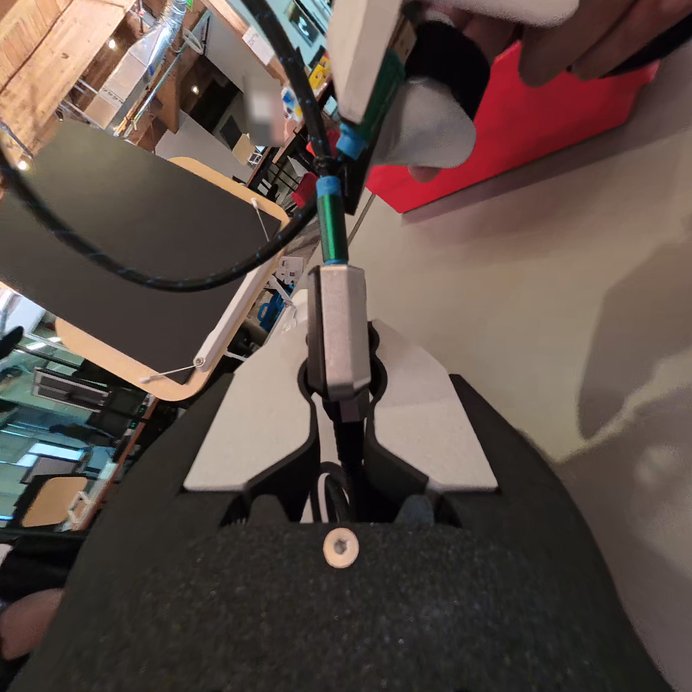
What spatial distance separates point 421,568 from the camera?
47 mm

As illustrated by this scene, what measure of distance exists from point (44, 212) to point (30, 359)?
7.093m

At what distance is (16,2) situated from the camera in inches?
102.95

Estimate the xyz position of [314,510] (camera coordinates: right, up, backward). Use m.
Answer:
(-0.031, -0.162, -0.286)

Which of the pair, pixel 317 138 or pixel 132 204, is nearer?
pixel 317 138

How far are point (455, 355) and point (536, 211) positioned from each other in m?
0.144

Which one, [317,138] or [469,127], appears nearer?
[317,138]

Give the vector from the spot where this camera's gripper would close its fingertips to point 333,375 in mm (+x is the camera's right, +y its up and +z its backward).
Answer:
(-2, -18, 60)

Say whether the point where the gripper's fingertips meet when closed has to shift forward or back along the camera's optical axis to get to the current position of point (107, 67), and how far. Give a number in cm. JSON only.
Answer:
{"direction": "forward", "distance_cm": 406.5}

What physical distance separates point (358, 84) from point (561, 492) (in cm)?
10.6

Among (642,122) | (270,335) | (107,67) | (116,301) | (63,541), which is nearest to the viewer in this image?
(642,122)

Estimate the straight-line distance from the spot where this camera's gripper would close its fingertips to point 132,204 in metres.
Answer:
0.499

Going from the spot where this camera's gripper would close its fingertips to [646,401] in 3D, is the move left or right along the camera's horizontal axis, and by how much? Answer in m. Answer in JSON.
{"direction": "right", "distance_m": 0.152}

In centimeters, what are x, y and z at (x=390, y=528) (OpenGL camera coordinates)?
(0.8, -3.3, -5.2)

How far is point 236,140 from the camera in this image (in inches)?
146.82

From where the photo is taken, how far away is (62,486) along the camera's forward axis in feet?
6.677

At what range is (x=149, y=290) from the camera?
0.432 m

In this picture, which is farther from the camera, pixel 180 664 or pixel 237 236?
pixel 237 236

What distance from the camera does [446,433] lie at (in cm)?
7.4

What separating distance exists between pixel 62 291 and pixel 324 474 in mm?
476

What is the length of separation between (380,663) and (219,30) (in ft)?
25.211

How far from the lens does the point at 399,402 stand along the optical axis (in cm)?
8.3

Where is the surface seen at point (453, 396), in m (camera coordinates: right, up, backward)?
(0.031, -0.015, -0.085)

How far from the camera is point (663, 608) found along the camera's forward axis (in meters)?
0.115

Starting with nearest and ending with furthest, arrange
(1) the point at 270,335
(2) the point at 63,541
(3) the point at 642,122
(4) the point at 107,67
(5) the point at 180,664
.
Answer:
(5) the point at 180,664 → (3) the point at 642,122 → (1) the point at 270,335 → (2) the point at 63,541 → (4) the point at 107,67

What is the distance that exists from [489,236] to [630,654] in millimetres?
302

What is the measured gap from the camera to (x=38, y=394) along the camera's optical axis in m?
1.531
